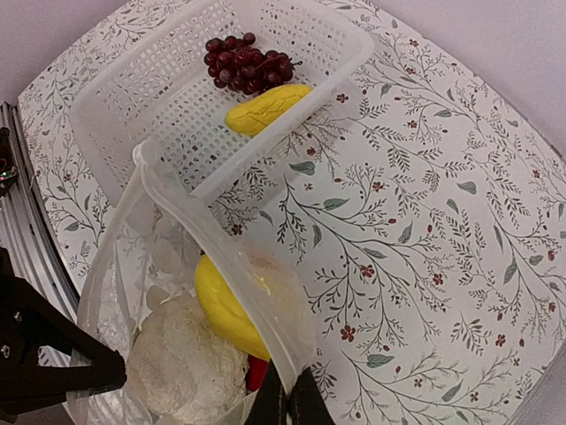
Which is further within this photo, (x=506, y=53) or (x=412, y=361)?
(x=506, y=53)

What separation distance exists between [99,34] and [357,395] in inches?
33.11

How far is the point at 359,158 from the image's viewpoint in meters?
0.38

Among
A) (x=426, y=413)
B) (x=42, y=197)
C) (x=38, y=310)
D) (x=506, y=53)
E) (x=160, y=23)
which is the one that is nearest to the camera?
(x=38, y=310)

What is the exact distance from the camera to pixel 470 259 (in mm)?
327

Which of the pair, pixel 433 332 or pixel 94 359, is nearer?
pixel 94 359

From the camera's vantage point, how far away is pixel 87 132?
319 mm

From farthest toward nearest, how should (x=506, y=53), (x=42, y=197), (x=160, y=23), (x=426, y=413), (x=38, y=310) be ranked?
1. (x=160, y=23)
2. (x=42, y=197)
3. (x=506, y=53)
4. (x=426, y=413)
5. (x=38, y=310)

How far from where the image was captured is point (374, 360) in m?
0.30

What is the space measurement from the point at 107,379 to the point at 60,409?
0.39 m

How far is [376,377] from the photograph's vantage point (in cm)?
29.8

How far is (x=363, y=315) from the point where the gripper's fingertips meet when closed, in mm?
254

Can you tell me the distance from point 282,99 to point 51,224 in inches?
16.24

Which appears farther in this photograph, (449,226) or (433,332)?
(449,226)

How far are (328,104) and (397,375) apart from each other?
36.4cm

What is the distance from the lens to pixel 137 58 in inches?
13.90

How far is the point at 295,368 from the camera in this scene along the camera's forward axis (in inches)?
3.12

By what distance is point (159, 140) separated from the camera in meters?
0.41

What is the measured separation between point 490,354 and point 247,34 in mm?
579

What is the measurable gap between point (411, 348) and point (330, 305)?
11.2 cm

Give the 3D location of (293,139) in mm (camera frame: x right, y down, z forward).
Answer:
(12, -95, 394)

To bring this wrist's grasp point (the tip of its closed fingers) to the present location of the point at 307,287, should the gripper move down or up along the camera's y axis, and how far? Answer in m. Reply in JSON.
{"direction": "down", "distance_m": 0.035}

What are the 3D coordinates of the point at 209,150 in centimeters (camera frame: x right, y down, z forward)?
(-10.2, -8.2, 39.5)

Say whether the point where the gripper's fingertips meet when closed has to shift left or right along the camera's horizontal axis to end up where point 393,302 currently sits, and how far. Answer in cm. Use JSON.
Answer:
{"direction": "right", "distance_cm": 12.6}

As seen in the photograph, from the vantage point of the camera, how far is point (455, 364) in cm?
29.1

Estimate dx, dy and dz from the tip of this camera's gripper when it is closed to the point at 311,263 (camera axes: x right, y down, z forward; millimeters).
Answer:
(30, 9, 252)

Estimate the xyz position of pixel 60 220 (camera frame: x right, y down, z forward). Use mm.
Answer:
(-359, 15, 392)
